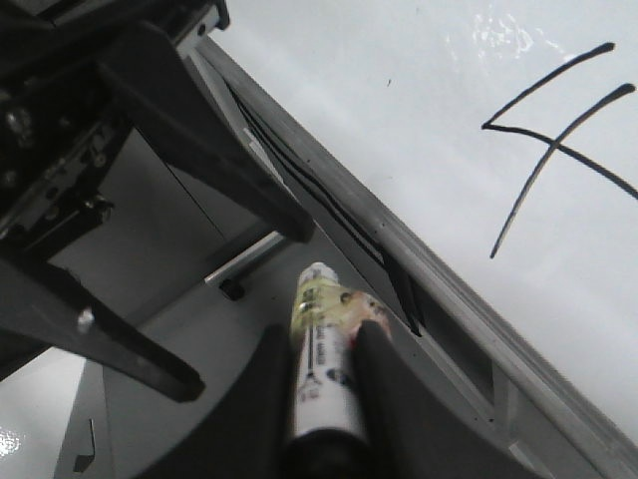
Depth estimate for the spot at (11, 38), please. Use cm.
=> 13.8 centimetres
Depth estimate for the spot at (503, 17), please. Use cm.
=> 22.7 centimetres
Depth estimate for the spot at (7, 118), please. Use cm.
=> 13.2 centimetres
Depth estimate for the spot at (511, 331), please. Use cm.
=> 23.3 centimetres
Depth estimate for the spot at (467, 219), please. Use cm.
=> 25.1 centimetres
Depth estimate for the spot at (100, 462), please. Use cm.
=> 46.9 centimetres
